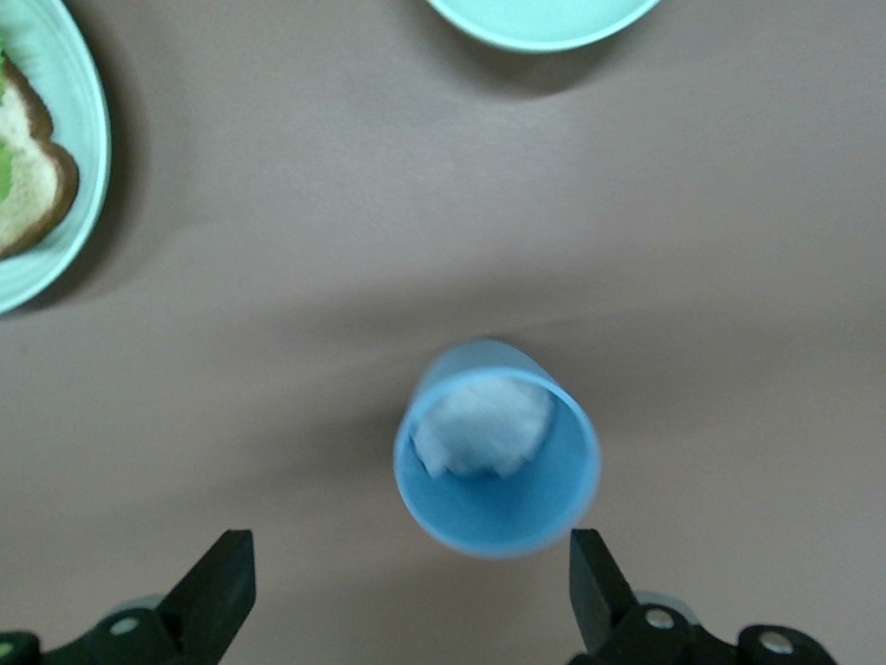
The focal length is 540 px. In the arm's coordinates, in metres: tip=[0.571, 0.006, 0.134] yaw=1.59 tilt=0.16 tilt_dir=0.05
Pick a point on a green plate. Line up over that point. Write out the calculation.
Green plate: at (44, 40)
Where the gripper would land: (425, 410)
Offset right in the picture ≈ -0.179 m
Offset up in the picture ≈ 0.178 m
Picture right, in the arm's axes = (cos(yaw), sin(yaw)) = (cos(1.59), sin(1.59)) = (-0.019, 1.000)
Picture up, in the arm's axes = (-sin(yaw), cos(yaw)) = (-1.000, -0.019)
Move = offset right · picture right + offset up · picture up = -0.179 · (-0.019, 1.000) + 0.178 · (-1.000, -0.019) = (-0.175, -0.182) m
New position = tip + move = (0.571, 0.006) + (-0.175, -0.182) = (0.396, -0.176) m
Length of the move = √((-0.175)² + (-0.182)²) = 0.252 m
Lined up already (within 0.02 m)? 0.252 ≥ 0.02, so no
